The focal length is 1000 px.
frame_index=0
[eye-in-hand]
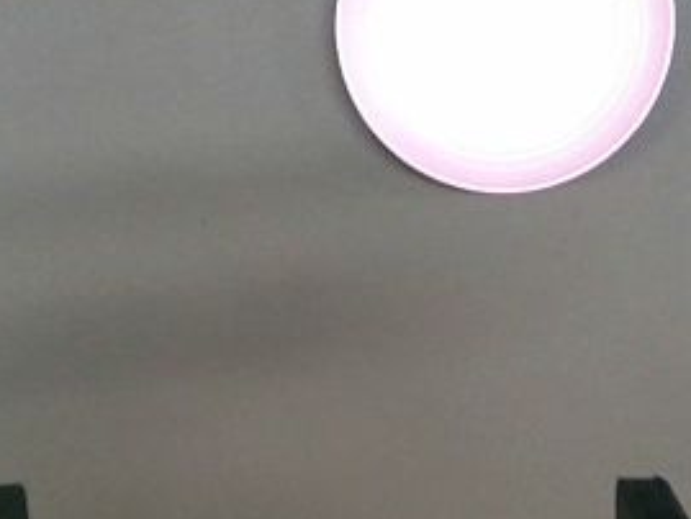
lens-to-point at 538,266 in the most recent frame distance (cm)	62
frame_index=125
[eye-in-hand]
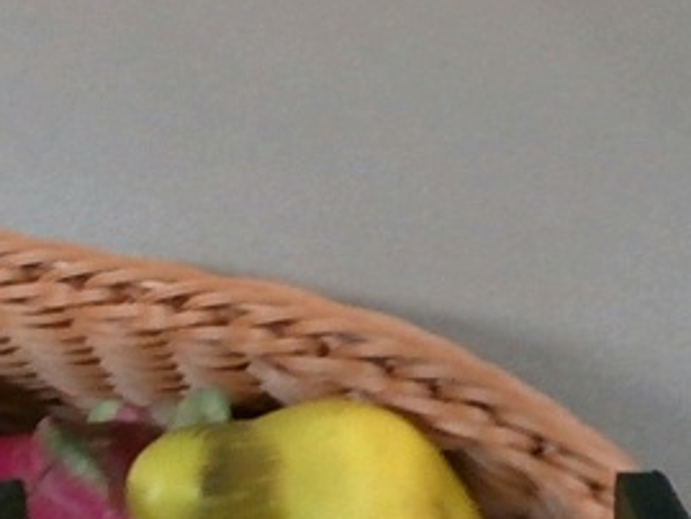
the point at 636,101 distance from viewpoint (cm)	27
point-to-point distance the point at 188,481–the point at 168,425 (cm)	6
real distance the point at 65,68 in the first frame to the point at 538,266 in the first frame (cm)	32
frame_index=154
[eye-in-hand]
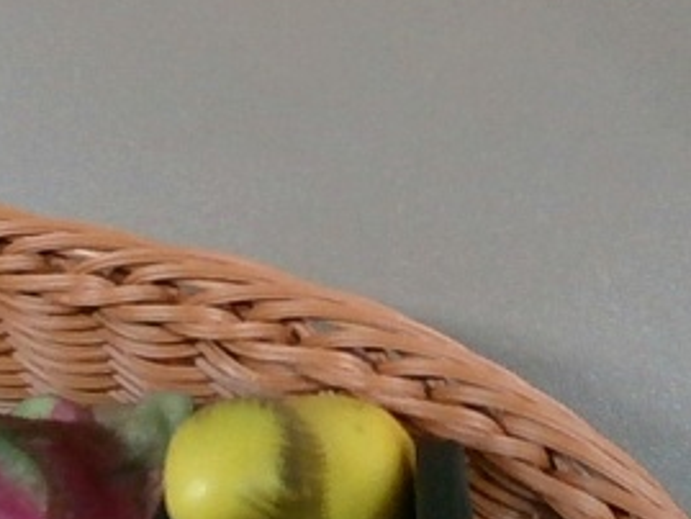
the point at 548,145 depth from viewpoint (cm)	25
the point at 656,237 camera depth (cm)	24
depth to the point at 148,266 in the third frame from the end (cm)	64
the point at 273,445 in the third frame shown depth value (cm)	13
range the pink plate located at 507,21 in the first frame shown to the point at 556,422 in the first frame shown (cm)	26
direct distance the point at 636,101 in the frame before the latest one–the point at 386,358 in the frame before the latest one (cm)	11
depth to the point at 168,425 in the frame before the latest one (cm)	23
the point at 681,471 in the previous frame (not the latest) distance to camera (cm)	26
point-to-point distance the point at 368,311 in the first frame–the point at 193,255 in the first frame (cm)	12
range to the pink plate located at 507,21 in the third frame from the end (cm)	58
